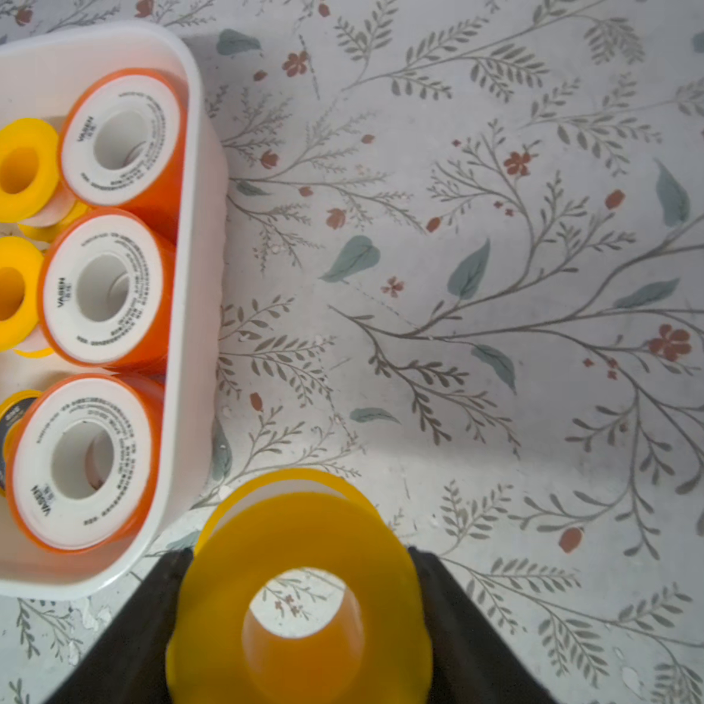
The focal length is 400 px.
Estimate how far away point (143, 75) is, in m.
0.205
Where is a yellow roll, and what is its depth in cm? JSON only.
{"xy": [360, 668], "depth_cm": 8.3}
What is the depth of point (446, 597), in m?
0.078
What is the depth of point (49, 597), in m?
0.155
